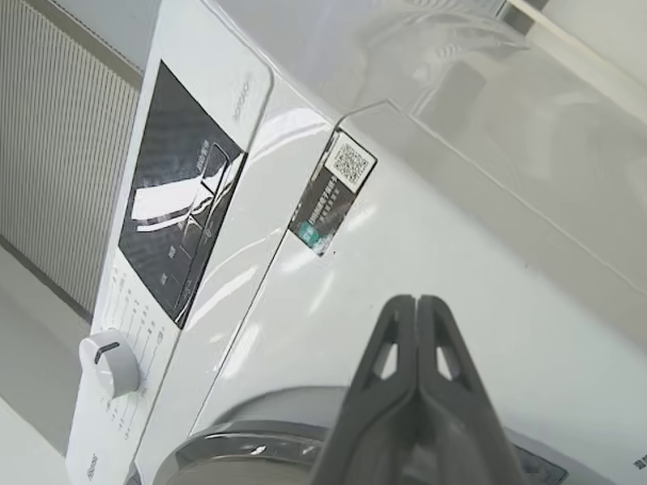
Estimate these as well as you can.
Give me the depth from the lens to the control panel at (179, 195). 0.320 metres
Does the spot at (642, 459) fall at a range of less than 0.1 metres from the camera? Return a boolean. False
